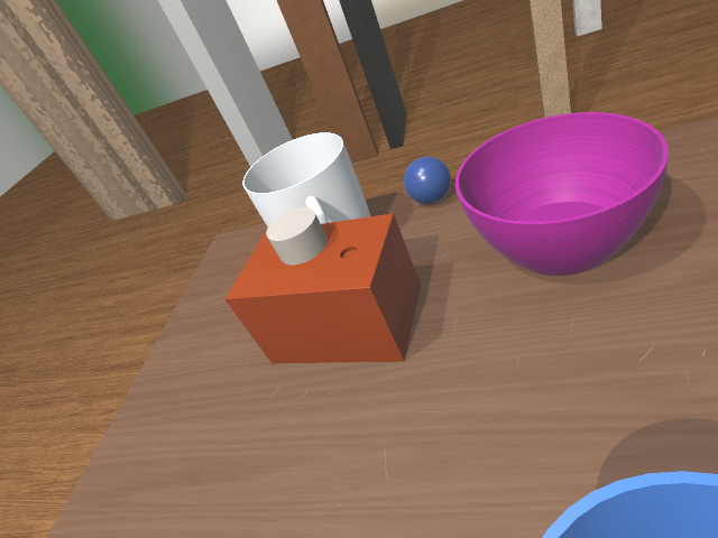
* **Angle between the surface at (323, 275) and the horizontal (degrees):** 0
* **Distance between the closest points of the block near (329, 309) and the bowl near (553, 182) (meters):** 0.04
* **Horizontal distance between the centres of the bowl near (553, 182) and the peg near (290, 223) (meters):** 0.17
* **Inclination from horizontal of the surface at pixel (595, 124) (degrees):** 84
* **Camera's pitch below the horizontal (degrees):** 37
